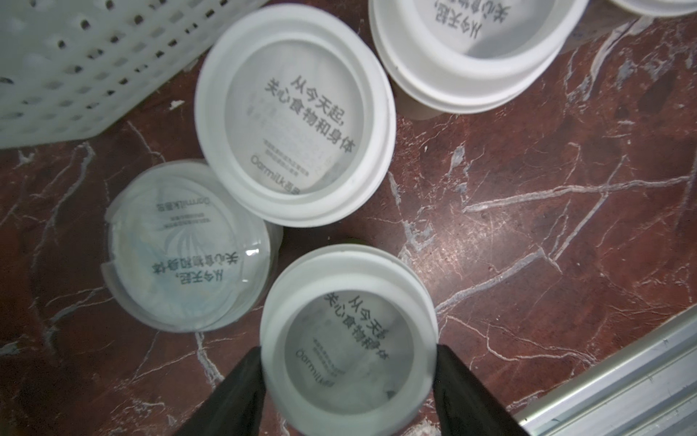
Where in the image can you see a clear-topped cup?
(188, 244)

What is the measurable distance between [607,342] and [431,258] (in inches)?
5.39

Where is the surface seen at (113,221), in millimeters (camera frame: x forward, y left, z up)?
(108, 104, -2)

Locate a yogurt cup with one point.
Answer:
(349, 302)

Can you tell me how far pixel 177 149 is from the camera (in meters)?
0.160

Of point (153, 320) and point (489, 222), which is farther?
point (489, 222)

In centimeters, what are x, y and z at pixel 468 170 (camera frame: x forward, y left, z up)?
(15.9, -7.9, 2.8)

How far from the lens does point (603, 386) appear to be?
17.2cm

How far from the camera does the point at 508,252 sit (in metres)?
0.165

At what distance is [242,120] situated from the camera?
0.090 meters

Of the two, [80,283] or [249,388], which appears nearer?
[249,388]

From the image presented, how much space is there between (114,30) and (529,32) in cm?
15.1

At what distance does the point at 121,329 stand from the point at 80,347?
34 mm

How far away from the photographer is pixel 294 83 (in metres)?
0.089

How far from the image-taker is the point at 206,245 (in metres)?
0.110

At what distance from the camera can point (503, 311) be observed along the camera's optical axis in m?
0.169

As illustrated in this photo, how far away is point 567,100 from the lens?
0.154 metres

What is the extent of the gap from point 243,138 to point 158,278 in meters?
0.074

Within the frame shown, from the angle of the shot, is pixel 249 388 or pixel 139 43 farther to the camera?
pixel 139 43
